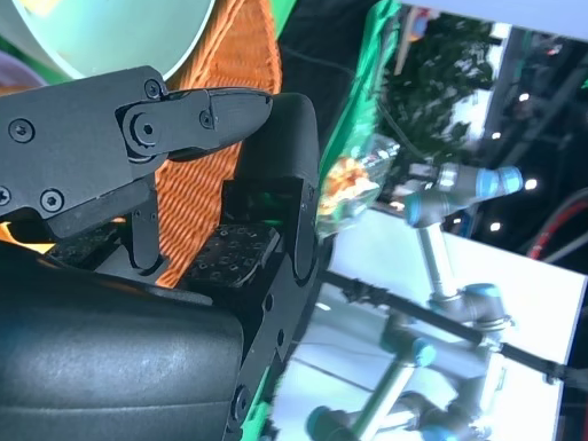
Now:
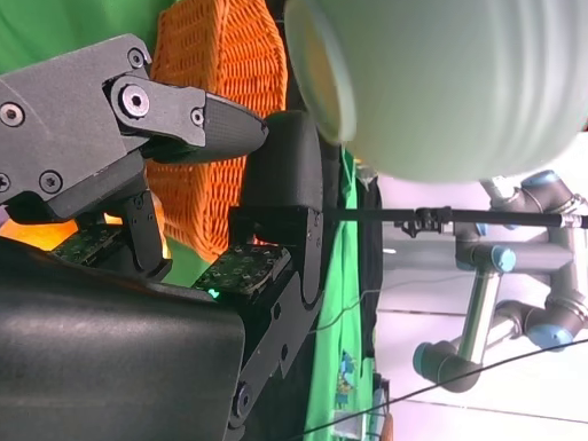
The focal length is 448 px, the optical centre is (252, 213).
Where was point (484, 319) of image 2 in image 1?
[386, 402]
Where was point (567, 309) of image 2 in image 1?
[464, 420]
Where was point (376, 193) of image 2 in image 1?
[328, 249]
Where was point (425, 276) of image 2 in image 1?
[348, 343]
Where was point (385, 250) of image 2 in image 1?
[319, 305]
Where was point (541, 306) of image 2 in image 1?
[442, 408]
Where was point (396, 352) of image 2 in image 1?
[294, 404]
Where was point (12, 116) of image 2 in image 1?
moved
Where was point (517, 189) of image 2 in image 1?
[460, 291]
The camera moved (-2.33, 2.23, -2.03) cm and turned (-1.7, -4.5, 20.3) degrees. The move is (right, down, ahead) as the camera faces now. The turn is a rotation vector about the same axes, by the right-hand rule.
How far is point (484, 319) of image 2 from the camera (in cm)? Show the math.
Match in image 1: (386, 402)
Lens distortion: small
Without the rotation = (386, 402) rotated by (1.7, 4.5, -20.3) degrees = (480, 327)
Parallax in y = 327 - 319 = 8 px, too small to triangulate
Estimated depth ~ 127.2 cm
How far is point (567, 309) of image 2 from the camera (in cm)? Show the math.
Match in image 1: (464, 420)
Lens distortion: too large to triangulate
Estimated depth ~ 139.8 cm
